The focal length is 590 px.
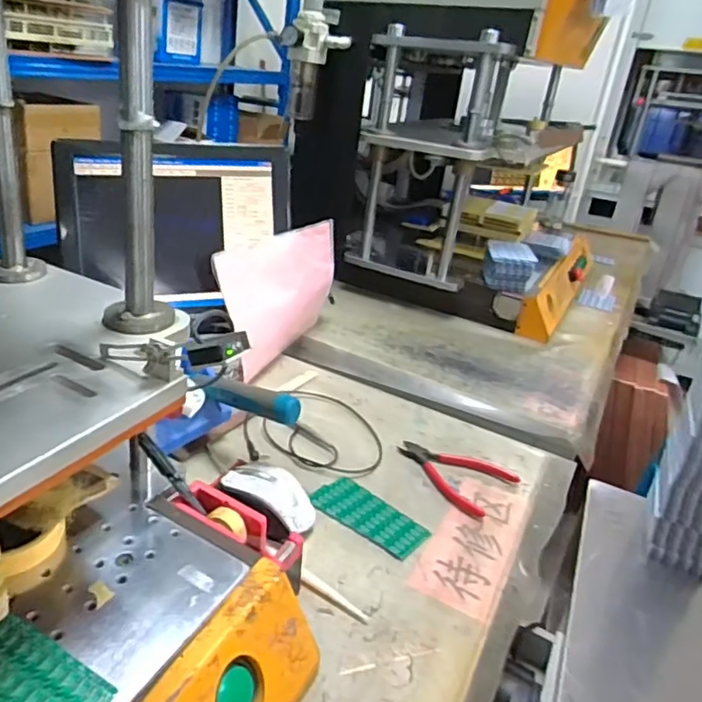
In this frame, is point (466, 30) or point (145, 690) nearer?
point (145, 690)

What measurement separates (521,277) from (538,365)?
193mm

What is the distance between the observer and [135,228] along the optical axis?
18.05 inches

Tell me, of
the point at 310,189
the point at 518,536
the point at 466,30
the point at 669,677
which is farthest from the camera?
the point at 310,189

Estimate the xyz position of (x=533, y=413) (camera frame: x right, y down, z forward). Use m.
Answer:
(0.275, 0.092, 0.945)

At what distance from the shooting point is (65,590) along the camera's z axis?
17.29 inches

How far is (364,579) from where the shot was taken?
0.605 m

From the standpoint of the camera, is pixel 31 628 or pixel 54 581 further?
pixel 54 581

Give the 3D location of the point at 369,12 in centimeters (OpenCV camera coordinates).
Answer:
(3.3, -65.1, 108.6)

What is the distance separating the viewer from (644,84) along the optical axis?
8.194ft

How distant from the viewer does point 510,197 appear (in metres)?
1.884

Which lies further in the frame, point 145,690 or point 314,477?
point 314,477

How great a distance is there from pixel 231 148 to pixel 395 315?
495 mm

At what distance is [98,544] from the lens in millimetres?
484

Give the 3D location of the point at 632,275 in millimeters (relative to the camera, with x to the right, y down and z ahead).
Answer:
(756, -212, 1669)

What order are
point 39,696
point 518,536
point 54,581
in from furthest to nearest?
point 518,536
point 54,581
point 39,696

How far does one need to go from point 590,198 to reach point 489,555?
85.53 inches

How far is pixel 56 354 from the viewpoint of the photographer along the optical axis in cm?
43.4

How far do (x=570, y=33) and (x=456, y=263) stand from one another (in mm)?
499

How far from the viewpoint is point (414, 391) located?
0.998 metres

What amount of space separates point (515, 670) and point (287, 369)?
0.495 meters

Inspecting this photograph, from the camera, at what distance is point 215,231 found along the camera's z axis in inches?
35.27

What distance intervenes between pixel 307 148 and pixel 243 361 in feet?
1.975
